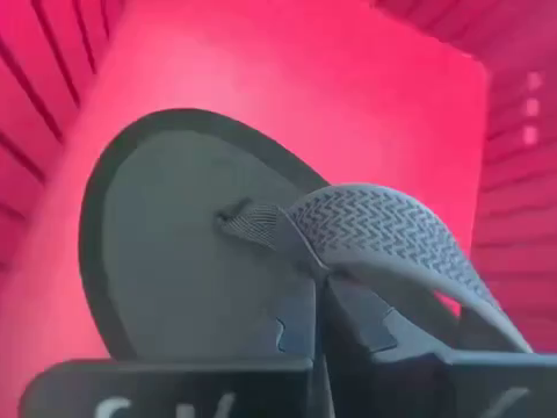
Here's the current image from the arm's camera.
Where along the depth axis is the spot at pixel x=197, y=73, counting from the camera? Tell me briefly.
321 mm, roughly.
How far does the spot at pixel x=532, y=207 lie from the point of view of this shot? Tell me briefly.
I'd say 327 mm.
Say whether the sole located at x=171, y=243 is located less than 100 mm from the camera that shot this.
No.
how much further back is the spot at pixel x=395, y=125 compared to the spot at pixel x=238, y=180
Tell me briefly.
The gap is 228 mm.
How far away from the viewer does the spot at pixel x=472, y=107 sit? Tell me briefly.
The spot at pixel x=472, y=107 sits about 423 mm away.
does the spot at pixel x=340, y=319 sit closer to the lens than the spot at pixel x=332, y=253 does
Yes.
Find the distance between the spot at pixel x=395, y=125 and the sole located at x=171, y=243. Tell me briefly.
I'd say 300 mm.
